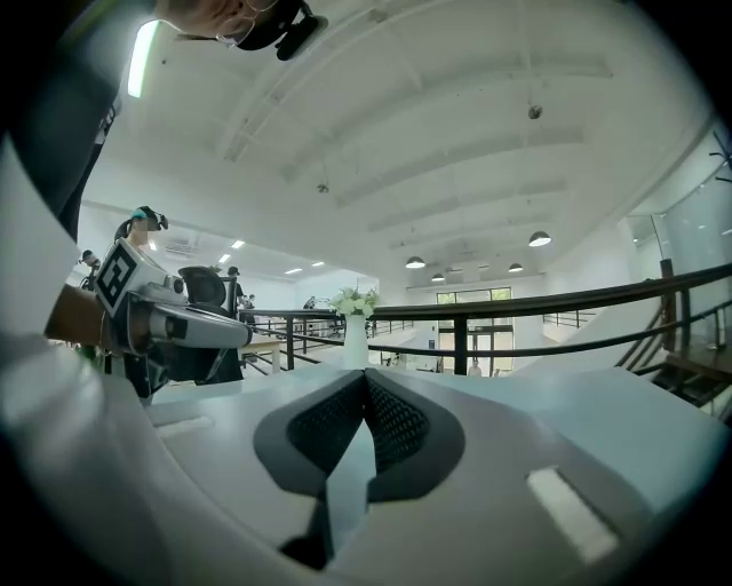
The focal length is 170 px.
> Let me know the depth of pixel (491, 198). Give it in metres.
3.534 m
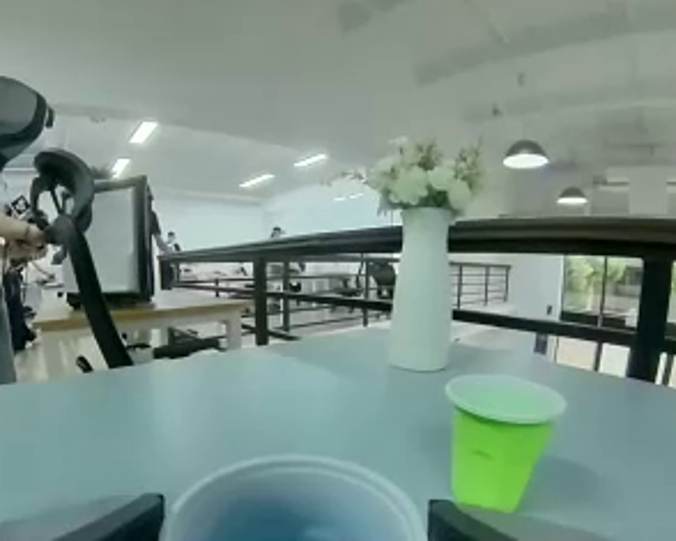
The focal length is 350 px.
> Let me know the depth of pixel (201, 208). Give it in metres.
5.723 m
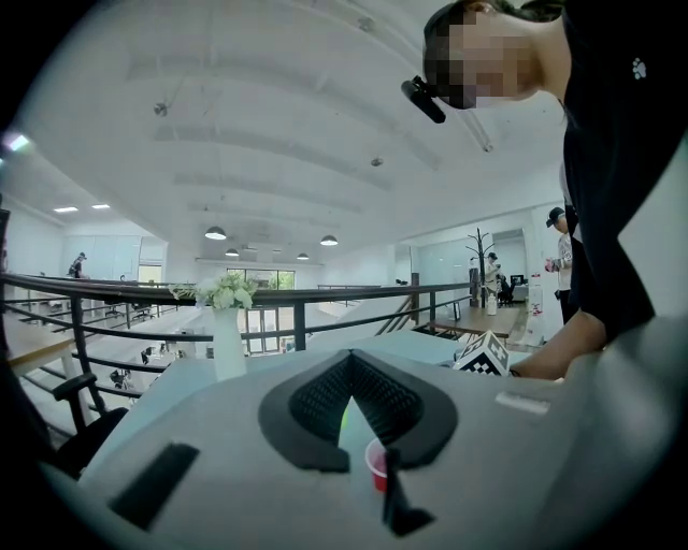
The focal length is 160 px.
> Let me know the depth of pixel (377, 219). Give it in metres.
5.031 m
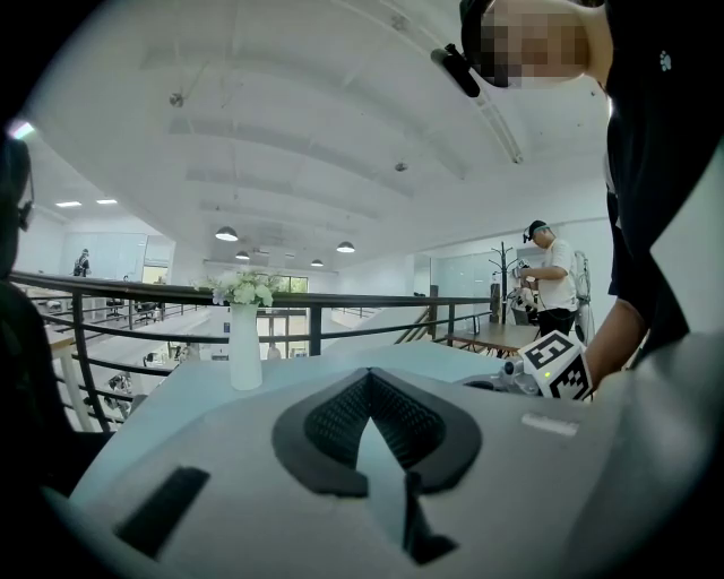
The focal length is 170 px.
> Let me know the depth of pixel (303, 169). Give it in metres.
3.333 m
